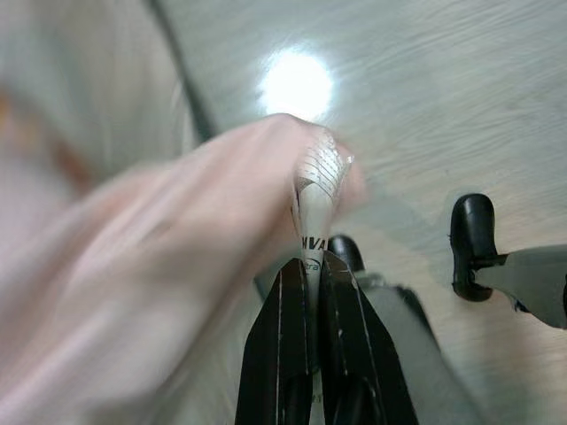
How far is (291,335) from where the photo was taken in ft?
0.242

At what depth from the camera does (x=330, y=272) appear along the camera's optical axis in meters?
0.092

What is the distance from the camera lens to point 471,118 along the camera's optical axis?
59.6 cm

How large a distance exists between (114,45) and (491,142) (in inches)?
22.21

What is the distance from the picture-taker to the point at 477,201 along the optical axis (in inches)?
21.35

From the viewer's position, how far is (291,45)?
24.19 inches

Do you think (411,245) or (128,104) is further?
(411,245)

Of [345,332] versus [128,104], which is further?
[128,104]

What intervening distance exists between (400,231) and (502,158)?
0.207 metres

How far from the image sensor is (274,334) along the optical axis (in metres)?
0.074

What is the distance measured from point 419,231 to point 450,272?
0.277 ft

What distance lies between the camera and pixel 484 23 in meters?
0.594

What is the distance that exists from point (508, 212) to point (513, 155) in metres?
0.094

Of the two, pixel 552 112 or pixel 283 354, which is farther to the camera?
pixel 552 112

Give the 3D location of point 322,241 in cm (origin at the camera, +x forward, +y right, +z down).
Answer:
(10.1, 1.0, 0.8)

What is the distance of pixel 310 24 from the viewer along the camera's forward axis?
24.27 inches

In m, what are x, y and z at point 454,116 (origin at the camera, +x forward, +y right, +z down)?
(0.599, 0.279, -0.159)
